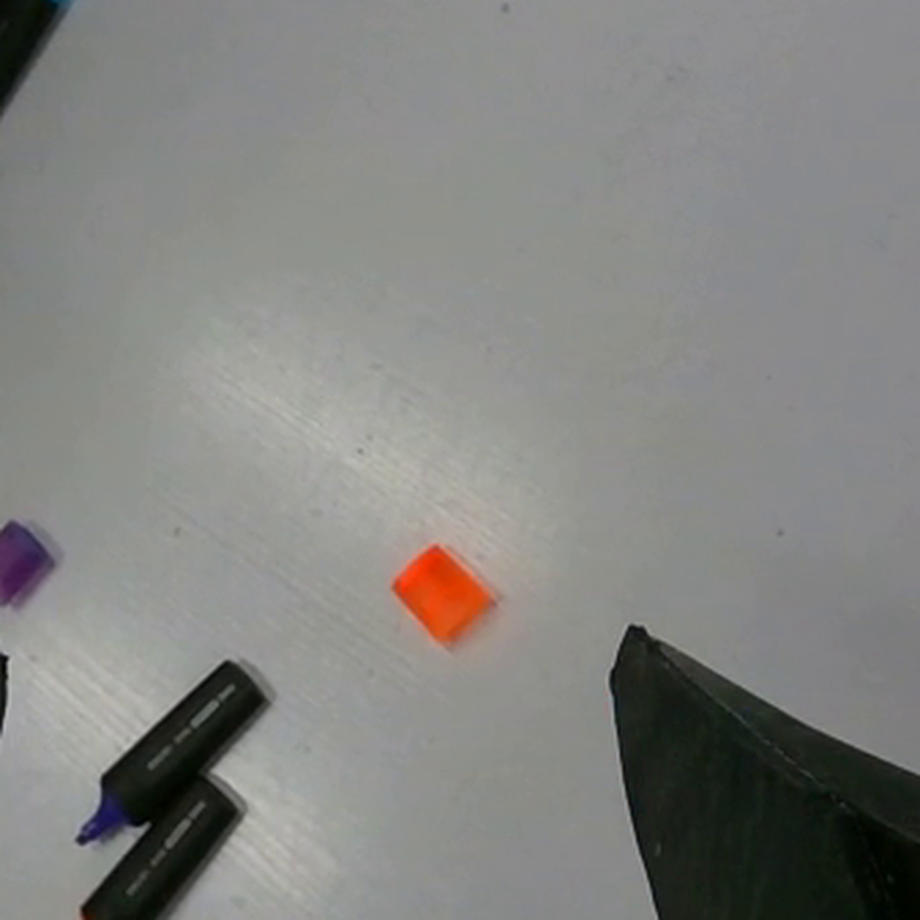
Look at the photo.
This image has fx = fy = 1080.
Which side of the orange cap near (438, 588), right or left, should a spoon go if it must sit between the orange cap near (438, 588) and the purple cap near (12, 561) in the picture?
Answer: Left
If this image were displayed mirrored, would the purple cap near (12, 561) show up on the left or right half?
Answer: Right
